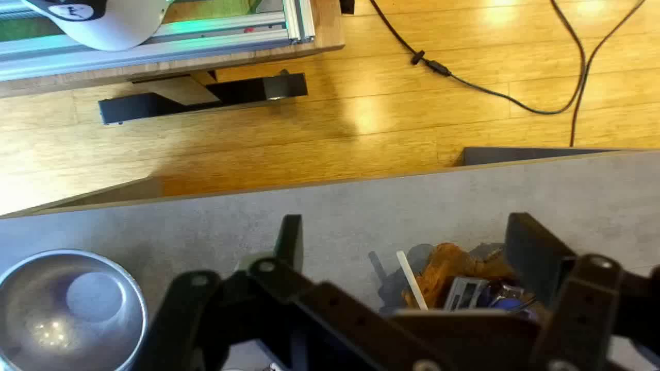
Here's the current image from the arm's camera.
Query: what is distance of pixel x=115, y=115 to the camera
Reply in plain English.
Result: Close to 1070 mm.
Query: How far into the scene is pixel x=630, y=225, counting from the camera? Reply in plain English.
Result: The camera is 708 mm from pixel x=630, y=225.
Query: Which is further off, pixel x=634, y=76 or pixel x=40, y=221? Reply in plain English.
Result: The farther one is pixel x=634, y=76.
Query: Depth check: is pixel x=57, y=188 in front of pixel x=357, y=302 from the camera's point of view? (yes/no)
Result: no
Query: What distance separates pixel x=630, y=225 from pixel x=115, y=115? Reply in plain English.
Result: They're about 1255 mm apart.
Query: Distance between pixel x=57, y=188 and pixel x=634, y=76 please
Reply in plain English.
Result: Best guess: 2063 mm.
